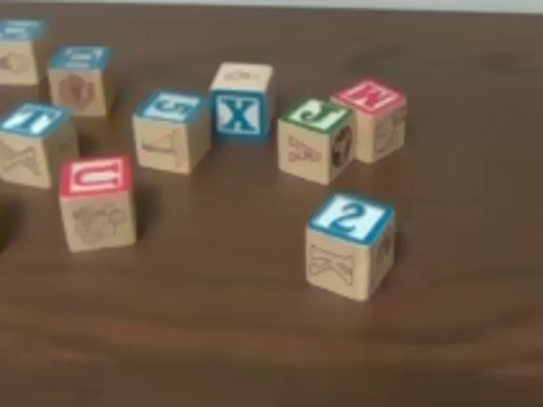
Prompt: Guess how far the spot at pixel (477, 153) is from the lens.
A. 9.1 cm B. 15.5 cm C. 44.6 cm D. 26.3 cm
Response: C

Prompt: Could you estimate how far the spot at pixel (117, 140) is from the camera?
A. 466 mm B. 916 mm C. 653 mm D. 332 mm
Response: A

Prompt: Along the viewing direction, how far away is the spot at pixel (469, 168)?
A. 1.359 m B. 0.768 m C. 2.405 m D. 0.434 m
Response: D

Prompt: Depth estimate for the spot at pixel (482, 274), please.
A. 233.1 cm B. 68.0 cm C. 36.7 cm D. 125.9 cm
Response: C

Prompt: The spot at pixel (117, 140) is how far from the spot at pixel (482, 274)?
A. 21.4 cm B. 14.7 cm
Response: A

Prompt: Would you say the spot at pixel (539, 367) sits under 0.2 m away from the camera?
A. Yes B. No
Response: B

